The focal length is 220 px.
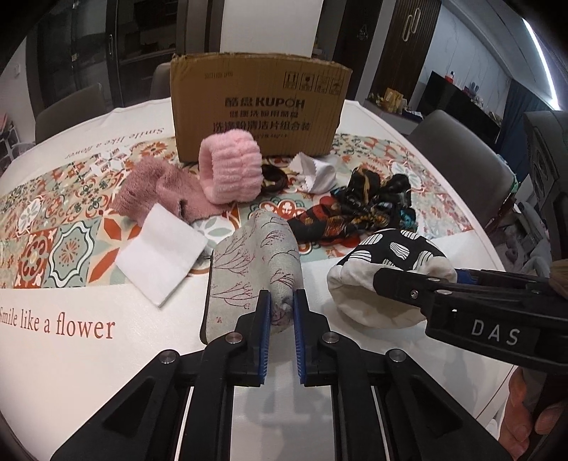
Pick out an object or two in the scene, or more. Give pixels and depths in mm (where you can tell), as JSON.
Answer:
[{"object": "black patterned scarf", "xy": [362, 209], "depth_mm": 234}, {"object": "pink fluffy band", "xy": [230, 166]}, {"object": "mauve fluffy sock", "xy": [156, 191], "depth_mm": 209}, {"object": "white crumpled cloth", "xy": [316, 174], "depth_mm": 251}, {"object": "white folded cloth", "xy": [160, 255], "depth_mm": 189}, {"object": "grey slipper", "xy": [255, 262], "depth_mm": 135}]

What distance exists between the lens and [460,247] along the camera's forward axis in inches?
10.65

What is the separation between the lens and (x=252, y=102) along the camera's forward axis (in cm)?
23.1

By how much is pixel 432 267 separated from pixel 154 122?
539mm

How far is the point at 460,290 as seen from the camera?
0.231 ft

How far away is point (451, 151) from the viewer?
0.462 m

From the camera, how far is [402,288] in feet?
0.353

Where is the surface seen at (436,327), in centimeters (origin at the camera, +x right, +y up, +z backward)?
(5.8, -3.2, -6.2)

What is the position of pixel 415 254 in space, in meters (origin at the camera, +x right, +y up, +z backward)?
(0.094, -0.009, -0.132)

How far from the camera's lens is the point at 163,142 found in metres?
0.322

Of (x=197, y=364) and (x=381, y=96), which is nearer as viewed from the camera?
(x=197, y=364)

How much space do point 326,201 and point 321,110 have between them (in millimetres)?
131

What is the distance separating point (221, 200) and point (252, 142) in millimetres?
70

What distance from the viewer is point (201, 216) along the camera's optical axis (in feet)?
0.744

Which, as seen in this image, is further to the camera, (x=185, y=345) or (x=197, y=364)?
(x=185, y=345)

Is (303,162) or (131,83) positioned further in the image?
(131,83)

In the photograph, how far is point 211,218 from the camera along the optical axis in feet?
0.760

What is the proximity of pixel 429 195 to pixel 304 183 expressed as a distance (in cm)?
25.5
